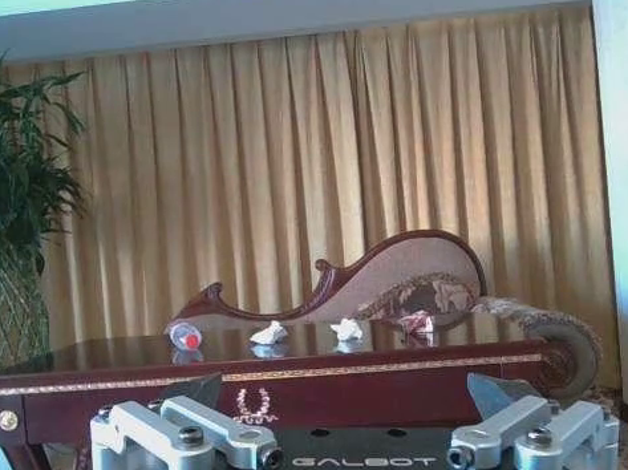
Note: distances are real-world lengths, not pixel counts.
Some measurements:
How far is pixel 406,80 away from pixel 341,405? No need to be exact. 2.6 m
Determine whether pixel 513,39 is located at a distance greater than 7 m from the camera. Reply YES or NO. NO
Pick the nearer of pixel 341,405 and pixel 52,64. Pixel 341,405
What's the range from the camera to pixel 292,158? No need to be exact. 3.2 m
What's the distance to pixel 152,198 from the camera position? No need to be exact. 3.3 m
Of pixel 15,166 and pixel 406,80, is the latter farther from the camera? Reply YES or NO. YES
